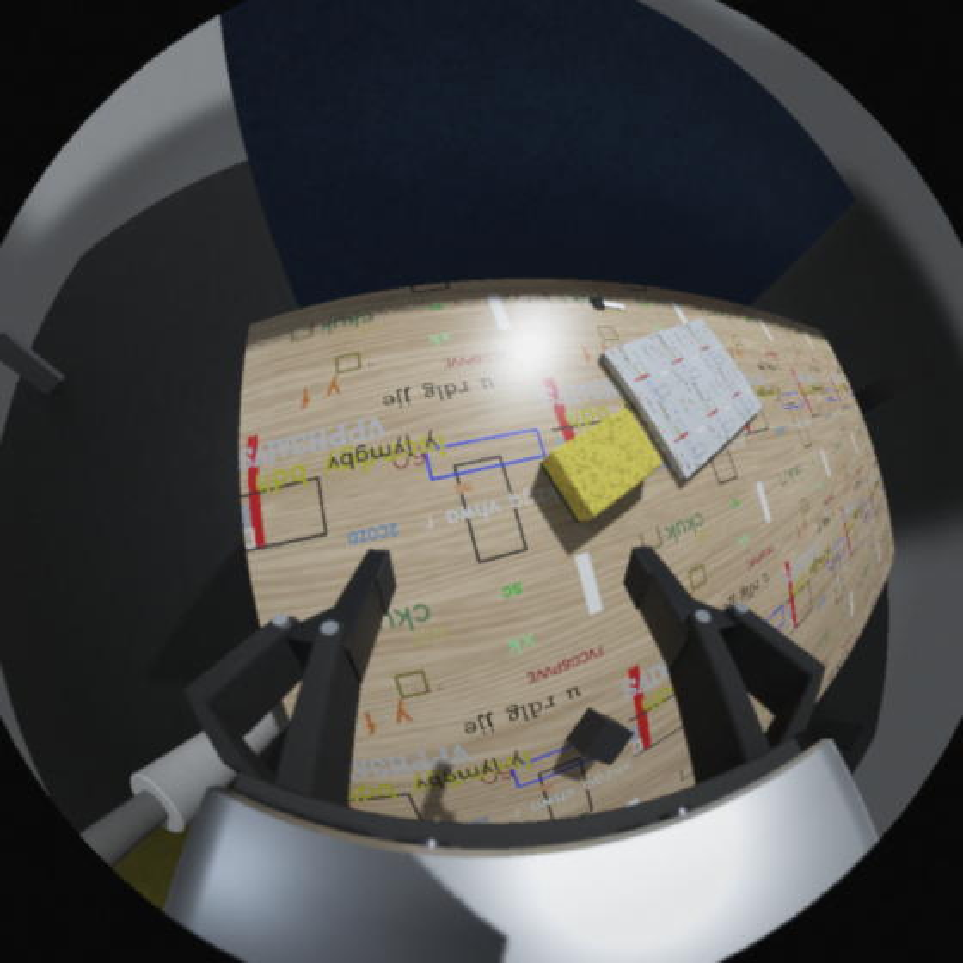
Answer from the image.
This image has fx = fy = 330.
| the key located at (x=602, y=305) L/R of the gripper | Right. |
| TCP correction for the block located at (x=599, y=736) | Right 87 mm; down 205 mm. |
| the book located at (x=683, y=391) in-plane gripper correction | Right 234 mm; up 39 mm. |
| sensor-to-sponge located at (x=601, y=465) distance | 275 mm. |
| Image vertical correction to aim the fingers at the key located at (x=602, y=305) | Up. |
| TCP delta to point (x=590, y=570) | Right 87 mm; down 112 mm; forward 139 mm. |
| the sponge located at (x=601, y=465) lateral position vs fingertips | Right 91 mm. |
| point (x=404, y=463) lateral displacement from the fingertips | Left 79 mm. |
